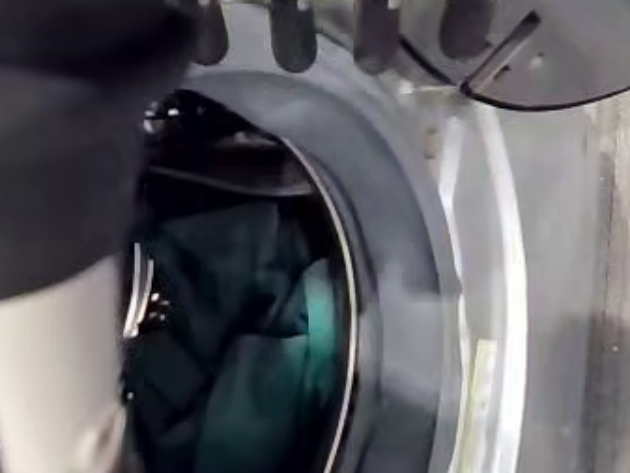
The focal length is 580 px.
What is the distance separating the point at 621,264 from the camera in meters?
0.839

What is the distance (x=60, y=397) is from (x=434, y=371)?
12.52 inches

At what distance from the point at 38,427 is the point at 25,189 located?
5.3cm

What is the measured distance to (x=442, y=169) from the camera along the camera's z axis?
368 millimetres

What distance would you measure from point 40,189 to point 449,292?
333 millimetres

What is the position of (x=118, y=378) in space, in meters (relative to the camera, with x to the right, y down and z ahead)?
(-0.038, 0.028, 0.123)

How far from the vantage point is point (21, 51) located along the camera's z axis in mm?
66

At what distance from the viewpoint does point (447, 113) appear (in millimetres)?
354

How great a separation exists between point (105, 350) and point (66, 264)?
0.082 feet

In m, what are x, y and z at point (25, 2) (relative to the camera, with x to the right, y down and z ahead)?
(-0.030, -0.024, 0.062)

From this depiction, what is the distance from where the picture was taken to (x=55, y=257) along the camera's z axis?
0.090m

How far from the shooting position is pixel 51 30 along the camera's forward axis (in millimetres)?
66

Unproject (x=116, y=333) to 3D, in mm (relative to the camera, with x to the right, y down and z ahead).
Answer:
(-36, 18, 114)

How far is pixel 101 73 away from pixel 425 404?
0.365 m

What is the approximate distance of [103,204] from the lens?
8.9 centimetres

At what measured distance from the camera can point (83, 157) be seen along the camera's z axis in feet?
0.262

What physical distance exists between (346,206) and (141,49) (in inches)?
13.83

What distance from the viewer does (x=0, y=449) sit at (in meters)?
0.116
